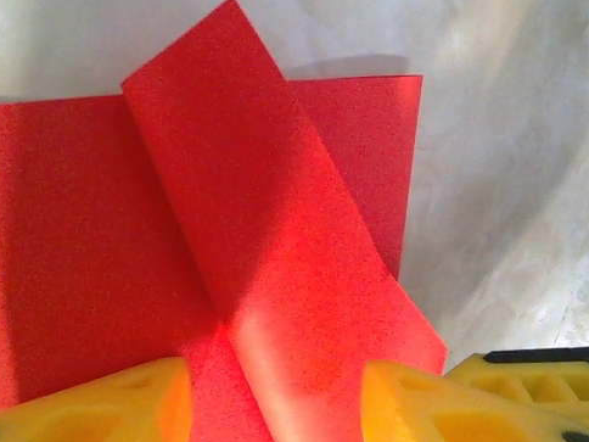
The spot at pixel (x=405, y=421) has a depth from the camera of 6.9 cm.
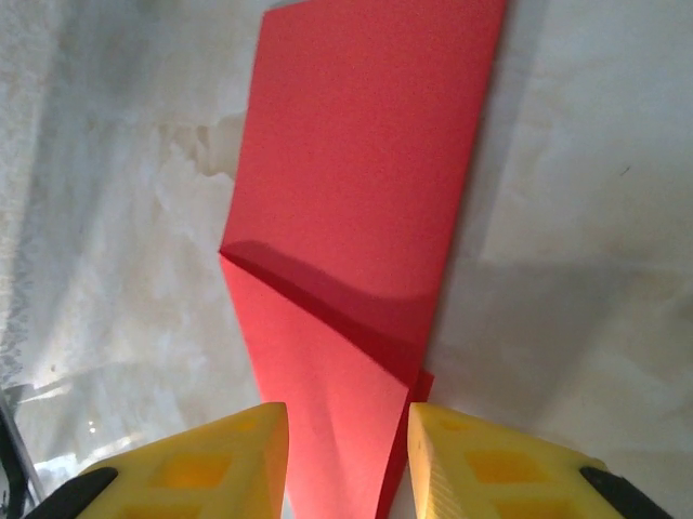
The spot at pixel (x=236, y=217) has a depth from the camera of 16.7 cm.
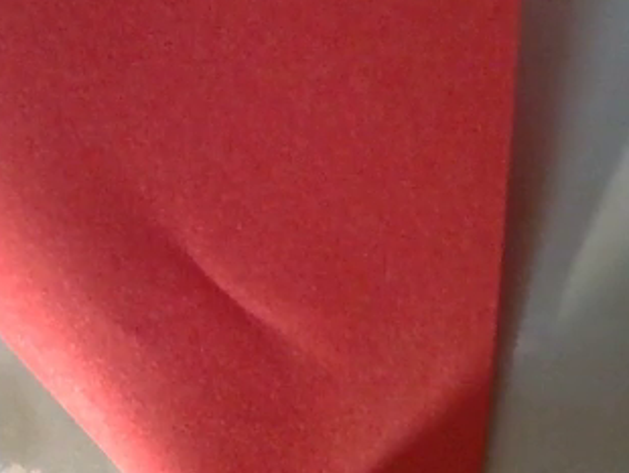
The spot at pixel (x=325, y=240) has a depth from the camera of 6.4 cm.
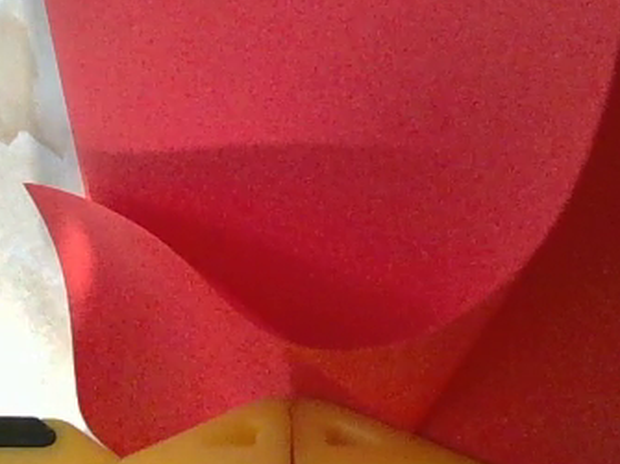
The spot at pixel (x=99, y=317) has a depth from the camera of 13.1 cm.
